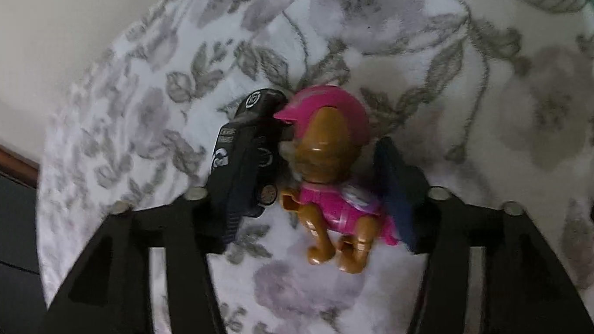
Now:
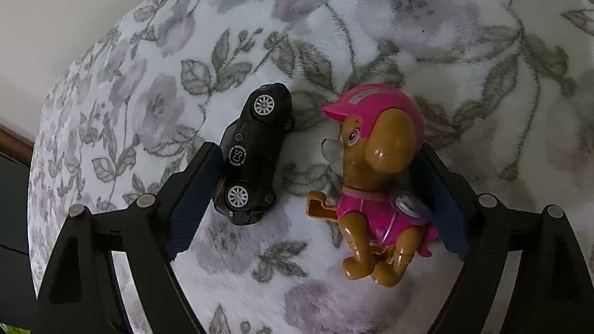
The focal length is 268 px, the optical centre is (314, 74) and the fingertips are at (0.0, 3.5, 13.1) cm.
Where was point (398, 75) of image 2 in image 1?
[345, 70]
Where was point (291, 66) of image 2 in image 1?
[254, 70]
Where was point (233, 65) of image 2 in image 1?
[209, 73]
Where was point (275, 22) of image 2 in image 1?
[243, 32]
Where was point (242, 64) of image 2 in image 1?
[216, 72]
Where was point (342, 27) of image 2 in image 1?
[297, 31]
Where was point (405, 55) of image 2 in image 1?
[352, 50]
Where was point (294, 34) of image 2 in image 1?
[257, 41]
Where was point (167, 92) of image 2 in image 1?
[155, 102]
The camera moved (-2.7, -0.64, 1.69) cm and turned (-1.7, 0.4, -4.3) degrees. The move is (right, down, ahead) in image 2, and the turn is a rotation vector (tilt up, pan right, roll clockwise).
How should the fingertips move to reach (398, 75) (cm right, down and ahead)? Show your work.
Same point in image 1: (345, 70)
Lens distortion: small
Without the rotation = (345, 70) rotated by (1.7, -0.4, 4.3) degrees = (344, 64)
Parallax in x = 344 - 398 = -54 px
Pixels from centre = 344 - 314 = 30 px
Depth = (focal length × move right - pixels from centre × move ahead) / parallax = (268 × (-2.7) - 30 × 1.69) / (-54) = (-723.6 - 50.7) / (-54) = -774.3 / (-54) = 14.3 cm
Right of the camera ≈ 4.7 cm
Down from the camera ≈ 0.1 cm
From the fingertips = (right, down, depth) - fingertips = (4.7, 0.1, 14.3) - (0.0, 3.5, 13.1) = (4.7, -3.4, 1.2) cm
Between the fingers? no
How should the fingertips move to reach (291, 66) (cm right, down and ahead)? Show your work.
Same point in image 1: (254, 70)
Lens distortion: small
Without the rotation = (254, 70) rotated by (1.7, -0.4, 4.3) degrees = (253, 57)
Parallax in x = 253 - 291 = -38 px
Pixels from centre = 253 - 314 = -61 px
Depth = (focal length × move right - pixels from centre × move ahead) / parallax = (268 × (-2.7) - (-61) × 1.69) / (-38) = (-723.6 - (-103.09)) / (-38) = -620.51 / (-38) = 16.3 cm
Right of the camera = (x - centre x) × depth / focal length = (291 - 314) × 16.3 / 268 = -1.4 cm
Down from the camera = (y - centre y) × depth / focal length = (66 - 74) × 16.3 / 268 = -0.5 cm
From the fingertips = (right, down, depth) - fingertips = (-1.4, -0.5, 16.3) - (0.0, 3.5, 13.1) = (-1.4, -4.0, 3.2) cm
Between the fingers? no
